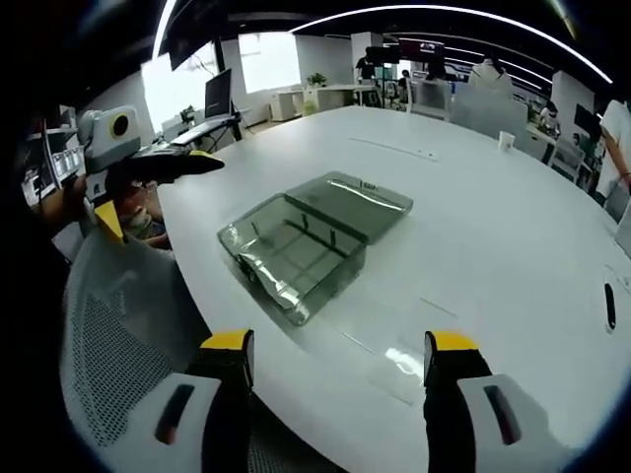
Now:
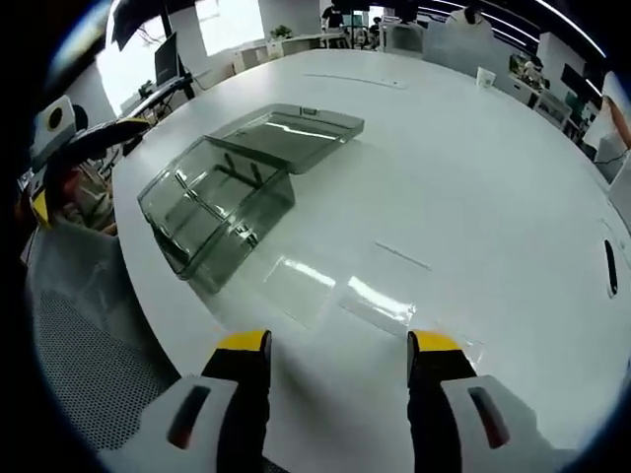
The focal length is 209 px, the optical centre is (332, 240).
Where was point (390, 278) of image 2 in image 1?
[432, 324]
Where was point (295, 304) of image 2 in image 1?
[366, 339]
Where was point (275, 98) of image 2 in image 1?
[329, 162]
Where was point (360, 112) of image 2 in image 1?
[407, 190]
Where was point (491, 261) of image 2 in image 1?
[501, 312]
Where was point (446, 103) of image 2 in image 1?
[473, 176]
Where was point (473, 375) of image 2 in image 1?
[489, 374]
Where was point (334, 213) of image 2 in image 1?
[393, 276]
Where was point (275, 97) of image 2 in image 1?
[329, 160]
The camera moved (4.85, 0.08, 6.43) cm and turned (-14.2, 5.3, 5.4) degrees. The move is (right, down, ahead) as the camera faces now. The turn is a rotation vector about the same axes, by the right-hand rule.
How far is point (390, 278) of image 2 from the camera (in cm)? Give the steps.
Match in image 1: (432, 324)
Lens distortion: too large to triangulate
Depth ≈ 14.6 cm
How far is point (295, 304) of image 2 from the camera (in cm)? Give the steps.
Match in image 1: (366, 339)
Lens distortion: too large to triangulate
Depth ≈ 14.2 cm
